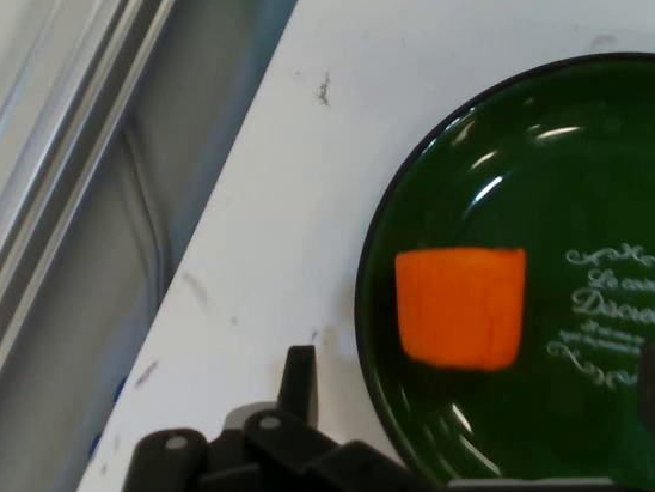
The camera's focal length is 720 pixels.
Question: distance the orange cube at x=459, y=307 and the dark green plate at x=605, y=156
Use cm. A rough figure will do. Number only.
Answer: 11

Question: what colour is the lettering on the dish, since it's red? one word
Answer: White

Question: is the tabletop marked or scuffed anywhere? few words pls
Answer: Yes, several dark scuffs.

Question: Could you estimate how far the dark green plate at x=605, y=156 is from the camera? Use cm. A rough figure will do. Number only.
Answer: 35

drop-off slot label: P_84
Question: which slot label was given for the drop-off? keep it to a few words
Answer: Slot P_84

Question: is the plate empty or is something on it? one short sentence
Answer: The plate has one item on it.

